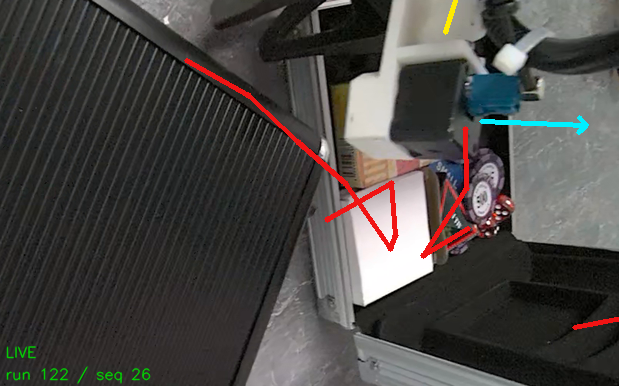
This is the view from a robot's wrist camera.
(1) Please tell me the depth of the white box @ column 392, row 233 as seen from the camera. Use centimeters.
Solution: 37.6
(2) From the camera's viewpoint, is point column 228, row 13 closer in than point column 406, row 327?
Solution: yep
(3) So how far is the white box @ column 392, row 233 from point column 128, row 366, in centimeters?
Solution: 20.9
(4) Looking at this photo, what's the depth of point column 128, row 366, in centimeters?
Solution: 22.5
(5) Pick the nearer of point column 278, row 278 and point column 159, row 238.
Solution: point column 159, row 238
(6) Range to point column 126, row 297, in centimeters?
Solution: 22.1
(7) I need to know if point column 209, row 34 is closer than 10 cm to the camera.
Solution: nope
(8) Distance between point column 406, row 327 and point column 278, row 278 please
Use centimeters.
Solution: 17.2
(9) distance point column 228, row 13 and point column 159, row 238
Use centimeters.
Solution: 12.6
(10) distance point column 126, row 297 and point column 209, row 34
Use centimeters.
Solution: 16.6
